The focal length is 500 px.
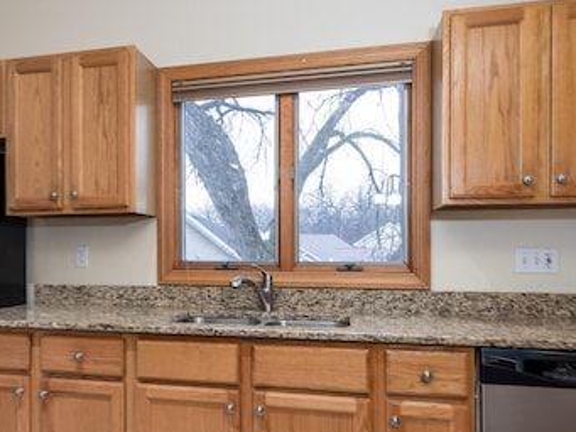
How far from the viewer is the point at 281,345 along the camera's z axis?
181 centimetres

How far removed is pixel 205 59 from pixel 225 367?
1.56m

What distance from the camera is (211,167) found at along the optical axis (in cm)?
259

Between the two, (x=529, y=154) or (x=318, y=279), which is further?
(x=318, y=279)

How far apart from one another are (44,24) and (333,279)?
2.11 metres

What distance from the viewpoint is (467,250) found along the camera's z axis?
7.81ft

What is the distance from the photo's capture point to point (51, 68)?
229 cm

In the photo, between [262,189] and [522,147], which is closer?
[522,147]

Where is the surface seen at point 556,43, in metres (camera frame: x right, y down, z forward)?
(0.97, -0.63, 2.07)

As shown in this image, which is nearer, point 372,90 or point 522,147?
point 522,147

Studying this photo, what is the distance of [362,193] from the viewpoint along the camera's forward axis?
250cm

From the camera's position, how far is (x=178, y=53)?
102 inches

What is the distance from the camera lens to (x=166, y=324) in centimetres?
188

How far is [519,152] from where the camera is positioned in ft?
6.76

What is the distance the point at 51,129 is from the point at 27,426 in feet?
4.44

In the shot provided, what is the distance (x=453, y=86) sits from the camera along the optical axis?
2.10 m

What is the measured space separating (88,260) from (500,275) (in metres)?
2.01

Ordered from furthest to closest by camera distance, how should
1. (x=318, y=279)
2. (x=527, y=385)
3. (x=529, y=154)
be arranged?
1. (x=318, y=279)
2. (x=529, y=154)
3. (x=527, y=385)

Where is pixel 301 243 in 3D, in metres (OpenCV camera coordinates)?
(0.05, 0.14, 2.51)

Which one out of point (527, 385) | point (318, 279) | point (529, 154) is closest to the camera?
point (527, 385)

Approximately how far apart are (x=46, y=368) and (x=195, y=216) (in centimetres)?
106

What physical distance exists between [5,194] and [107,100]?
2.31ft

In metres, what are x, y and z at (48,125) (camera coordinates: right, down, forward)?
(-1.16, -0.43, 2.28)
